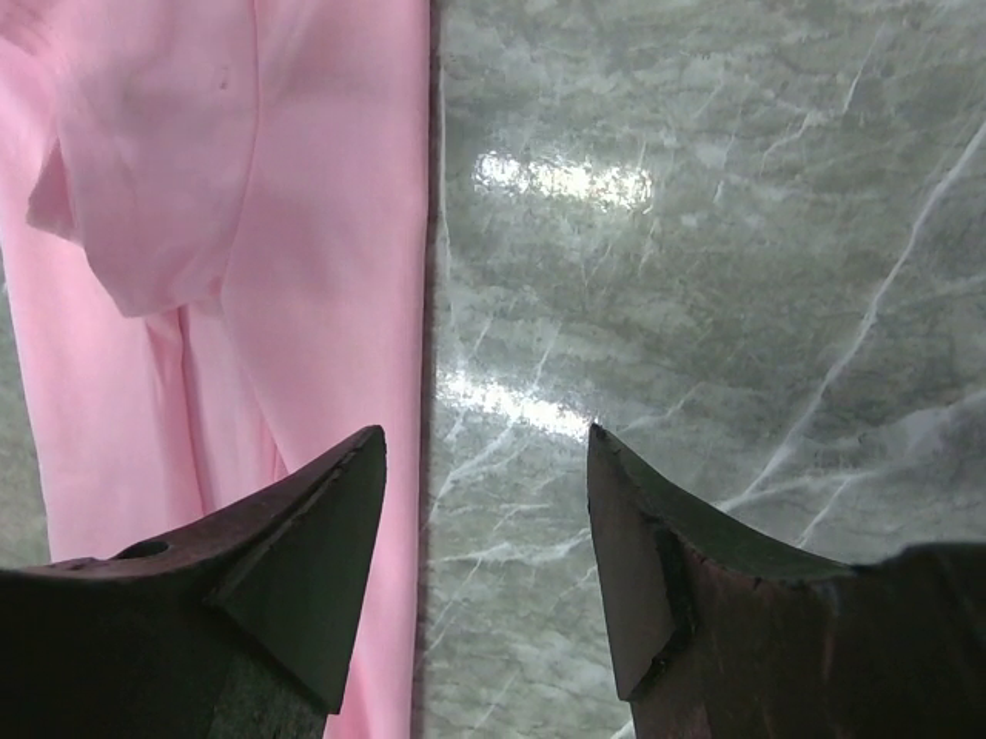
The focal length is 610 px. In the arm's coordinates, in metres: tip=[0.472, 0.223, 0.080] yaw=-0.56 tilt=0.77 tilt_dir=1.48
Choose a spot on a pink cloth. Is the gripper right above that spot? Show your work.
Pink cloth: at (227, 150)
Going straight down, the gripper lands at: (563, 387)
Error right in the picture ≈ -0.137 m
Error up in the picture ≈ 0.084 m
Picture right, in the arm's axes = (cos(yaw), sin(yaw)) = (cos(-0.56), sin(-0.56)) = (0.847, -0.531)
Picture up, in the arm's axes = (-sin(yaw), cos(yaw)) = (0.531, 0.847)
Move = error right × picture right + error up × picture up = -0.137 × (0.847, -0.531) + 0.084 × (0.531, 0.847) = (-0.071, 0.144) m
Target = tip + move = (0.472, 0.223) + (-0.071, 0.144) = (0.401, 0.367) m
Length of the move = √((-0.071)² + 0.144²) = 0.161 m
Lined up (within 0.02 m)? 0.161 ≥ 0.02, so no
